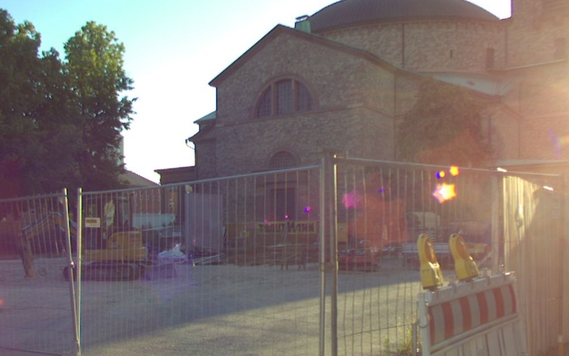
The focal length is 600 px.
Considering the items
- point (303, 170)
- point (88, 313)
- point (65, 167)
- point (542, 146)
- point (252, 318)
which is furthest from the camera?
point (542, 146)

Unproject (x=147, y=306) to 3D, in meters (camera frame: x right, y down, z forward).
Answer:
(-2.53, 2.29, 10.76)

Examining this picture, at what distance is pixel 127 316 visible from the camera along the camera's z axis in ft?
31.4

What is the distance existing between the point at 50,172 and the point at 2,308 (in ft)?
88.5

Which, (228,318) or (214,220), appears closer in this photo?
(228,318)

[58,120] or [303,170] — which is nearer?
[58,120]

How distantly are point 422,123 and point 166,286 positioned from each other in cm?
2722

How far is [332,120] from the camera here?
53.5 meters

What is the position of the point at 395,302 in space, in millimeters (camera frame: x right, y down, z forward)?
(2160, 2387, 12052)

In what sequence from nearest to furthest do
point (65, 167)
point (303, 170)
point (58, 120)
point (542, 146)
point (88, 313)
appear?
point (88, 313) → point (65, 167) → point (58, 120) → point (303, 170) → point (542, 146)

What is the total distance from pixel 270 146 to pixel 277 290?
42951 mm

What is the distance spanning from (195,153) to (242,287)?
5611 cm

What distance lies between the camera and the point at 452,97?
40178mm

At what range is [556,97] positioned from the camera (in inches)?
2317

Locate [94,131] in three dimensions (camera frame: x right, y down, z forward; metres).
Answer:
(-19.24, -4.60, 59.33)

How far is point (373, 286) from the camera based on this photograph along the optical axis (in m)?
15.4

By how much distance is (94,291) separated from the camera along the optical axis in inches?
554

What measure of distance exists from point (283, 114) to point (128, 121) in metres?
16.7

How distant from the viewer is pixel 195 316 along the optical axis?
9520 millimetres

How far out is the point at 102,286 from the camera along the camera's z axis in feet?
51.4

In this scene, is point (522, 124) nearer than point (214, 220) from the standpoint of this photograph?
No

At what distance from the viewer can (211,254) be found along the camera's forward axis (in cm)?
2839

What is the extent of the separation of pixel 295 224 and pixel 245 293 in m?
38.6
